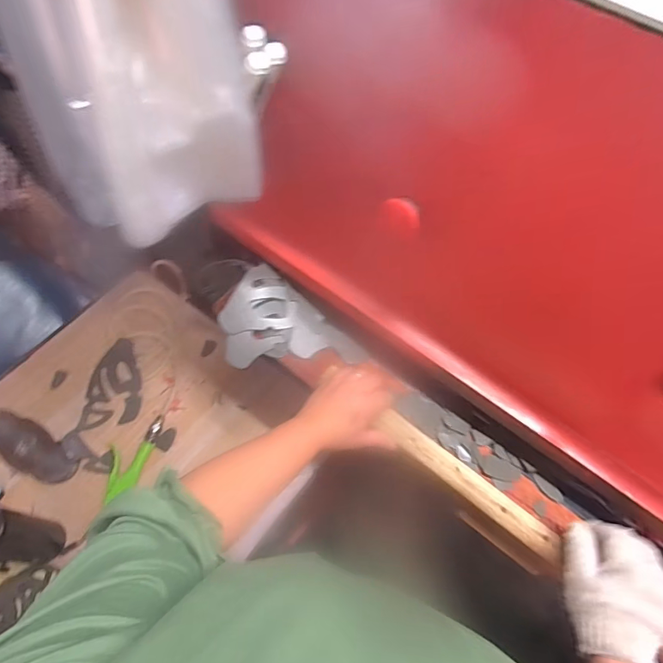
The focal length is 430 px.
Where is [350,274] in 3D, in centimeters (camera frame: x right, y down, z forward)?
(2.2, -6.5, 56.7)

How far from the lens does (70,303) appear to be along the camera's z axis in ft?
4.114

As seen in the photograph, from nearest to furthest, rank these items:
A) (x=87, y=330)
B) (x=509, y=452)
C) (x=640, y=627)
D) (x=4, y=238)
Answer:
(x=640, y=627)
(x=509, y=452)
(x=87, y=330)
(x=4, y=238)

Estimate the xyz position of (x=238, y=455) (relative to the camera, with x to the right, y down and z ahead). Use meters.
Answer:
(-0.096, 0.131, 0.429)

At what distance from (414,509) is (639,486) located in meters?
0.245

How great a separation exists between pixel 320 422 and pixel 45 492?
582mm

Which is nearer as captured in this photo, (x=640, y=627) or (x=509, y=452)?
(x=640, y=627)

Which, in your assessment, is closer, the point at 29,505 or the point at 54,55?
the point at 54,55

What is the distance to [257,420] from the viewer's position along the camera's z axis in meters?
0.819

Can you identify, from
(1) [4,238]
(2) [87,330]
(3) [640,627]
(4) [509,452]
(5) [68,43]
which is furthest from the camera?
(1) [4,238]

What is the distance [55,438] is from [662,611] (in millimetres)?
911

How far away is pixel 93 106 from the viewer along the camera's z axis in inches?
12.35

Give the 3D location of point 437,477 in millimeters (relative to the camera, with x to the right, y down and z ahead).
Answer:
(129, 182, 515)

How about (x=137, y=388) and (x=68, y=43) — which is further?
(x=137, y=388)

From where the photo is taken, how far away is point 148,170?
0.378m

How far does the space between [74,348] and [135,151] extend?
2.197 ft

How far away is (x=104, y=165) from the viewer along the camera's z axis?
343 mm

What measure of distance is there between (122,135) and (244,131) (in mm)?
99

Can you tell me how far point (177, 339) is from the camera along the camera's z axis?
2.924 feet

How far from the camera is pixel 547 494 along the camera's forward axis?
0.535m

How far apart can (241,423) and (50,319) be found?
2.532 feet

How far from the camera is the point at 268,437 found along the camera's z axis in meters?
0.459

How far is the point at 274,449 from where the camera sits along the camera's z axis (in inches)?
17.90
